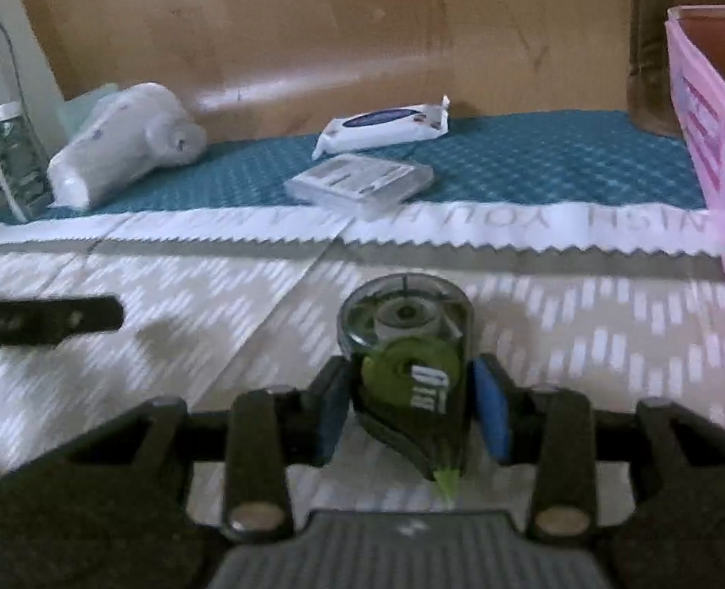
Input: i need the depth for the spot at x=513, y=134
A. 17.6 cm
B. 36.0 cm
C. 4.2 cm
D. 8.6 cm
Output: B.
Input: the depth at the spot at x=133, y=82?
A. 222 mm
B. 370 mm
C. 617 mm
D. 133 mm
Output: C.
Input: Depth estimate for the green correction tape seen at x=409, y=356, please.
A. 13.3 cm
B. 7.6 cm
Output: A.
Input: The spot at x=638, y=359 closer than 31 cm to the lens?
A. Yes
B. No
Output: A.
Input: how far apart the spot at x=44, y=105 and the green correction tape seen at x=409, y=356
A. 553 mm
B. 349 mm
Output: A.
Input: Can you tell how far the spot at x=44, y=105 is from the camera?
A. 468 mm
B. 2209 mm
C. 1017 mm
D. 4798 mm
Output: A.
